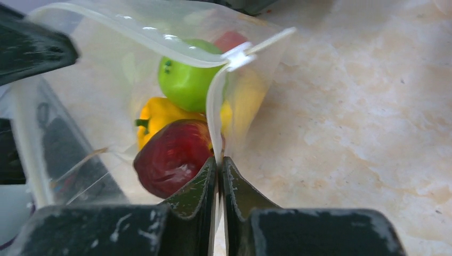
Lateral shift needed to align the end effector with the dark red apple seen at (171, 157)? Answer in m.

0.037 metres to the left

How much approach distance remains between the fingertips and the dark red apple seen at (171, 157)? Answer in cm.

1.5 centimetres

